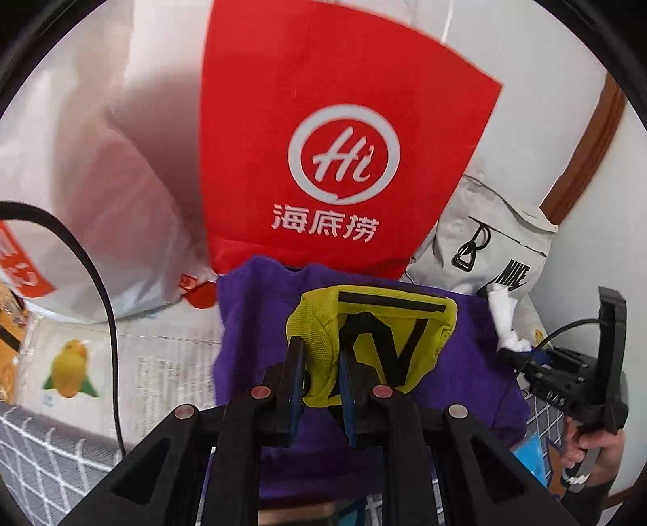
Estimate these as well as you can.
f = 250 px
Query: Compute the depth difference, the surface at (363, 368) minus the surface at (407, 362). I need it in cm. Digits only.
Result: -5.1
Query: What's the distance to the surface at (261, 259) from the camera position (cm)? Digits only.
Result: 24.2
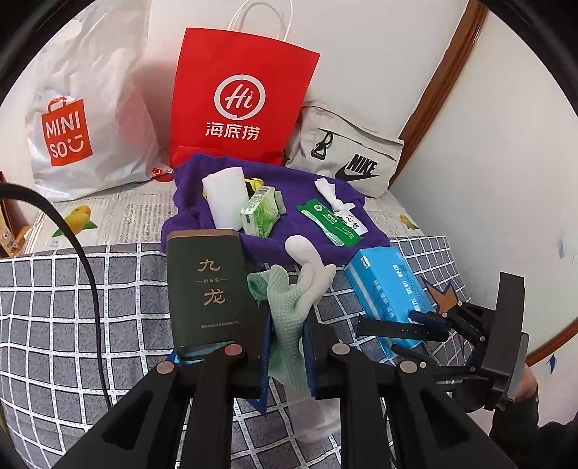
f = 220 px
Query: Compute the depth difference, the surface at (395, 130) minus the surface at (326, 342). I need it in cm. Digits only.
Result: 54.2
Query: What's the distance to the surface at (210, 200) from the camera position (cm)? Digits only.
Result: 27.0
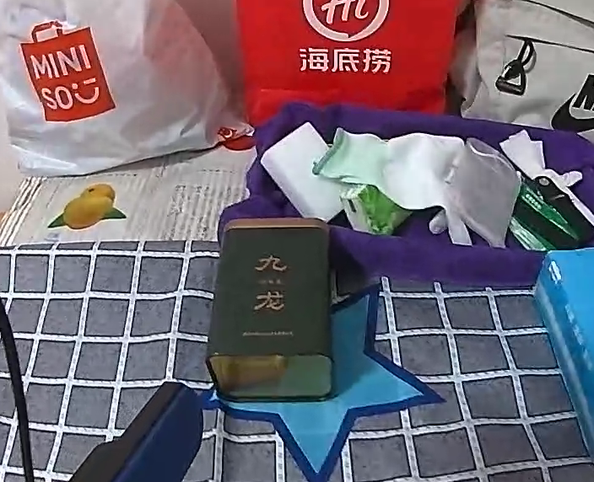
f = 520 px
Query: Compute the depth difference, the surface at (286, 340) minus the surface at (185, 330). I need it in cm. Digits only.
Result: -7.4
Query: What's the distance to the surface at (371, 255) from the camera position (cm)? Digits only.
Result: 40.9
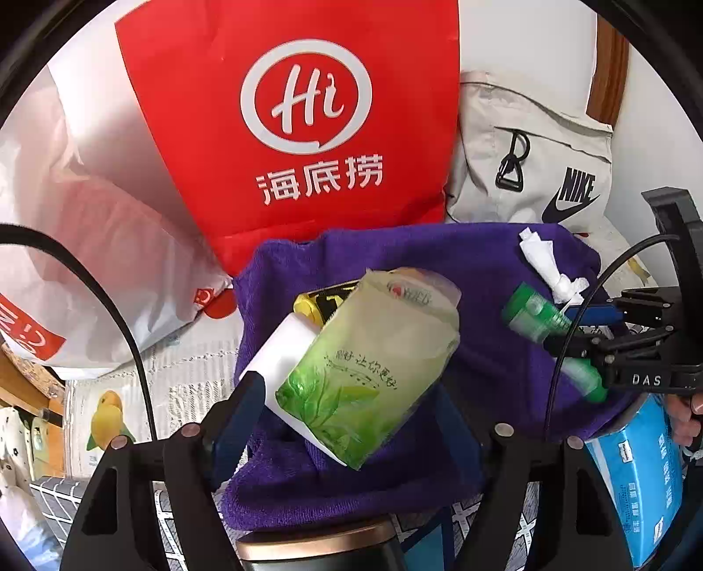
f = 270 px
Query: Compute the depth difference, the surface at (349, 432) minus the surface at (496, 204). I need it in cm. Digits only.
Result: -13.3
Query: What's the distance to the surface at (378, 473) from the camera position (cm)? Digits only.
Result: 14.5
